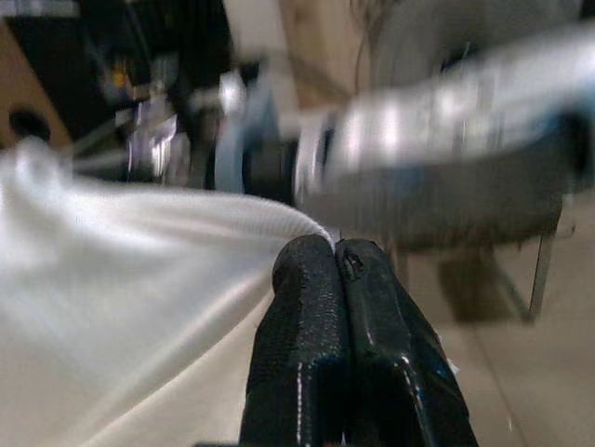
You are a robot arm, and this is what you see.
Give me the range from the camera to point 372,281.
7.2 cm.
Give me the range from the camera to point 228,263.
10.4 cm.
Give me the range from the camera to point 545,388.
86.5 cm.
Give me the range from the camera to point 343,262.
8.1 cm.
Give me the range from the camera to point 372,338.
6.0 cm.
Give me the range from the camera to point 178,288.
10.5 cm.
